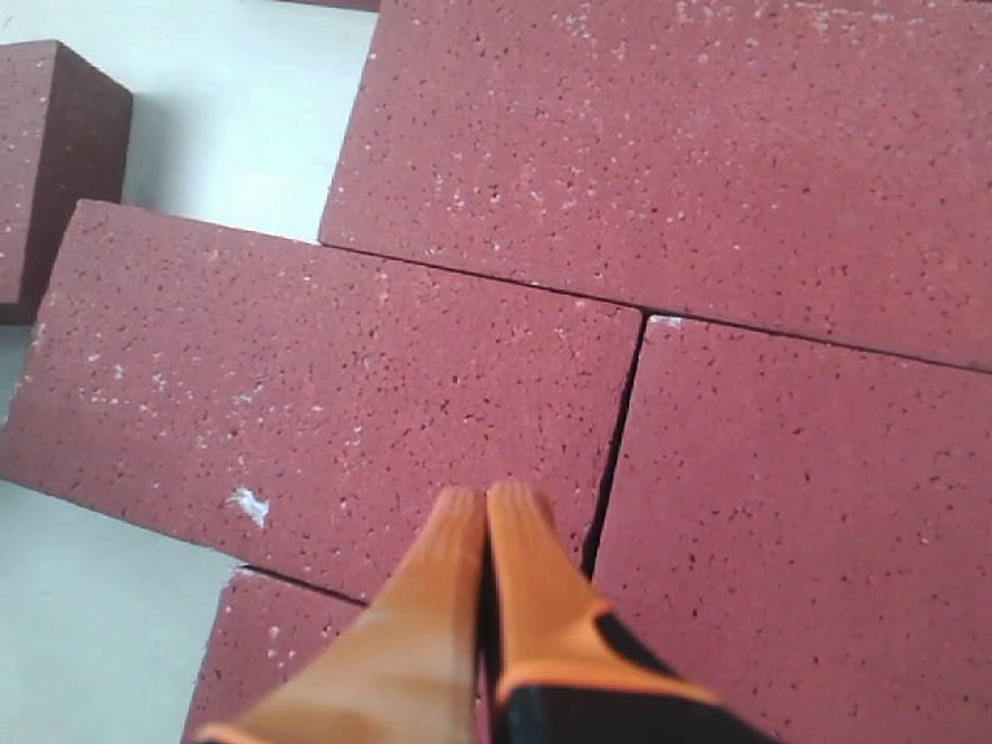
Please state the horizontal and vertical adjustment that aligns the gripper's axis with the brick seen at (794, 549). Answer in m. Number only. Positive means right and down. (0.092, 0.069)
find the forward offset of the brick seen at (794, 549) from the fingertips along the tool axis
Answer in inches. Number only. 3.7
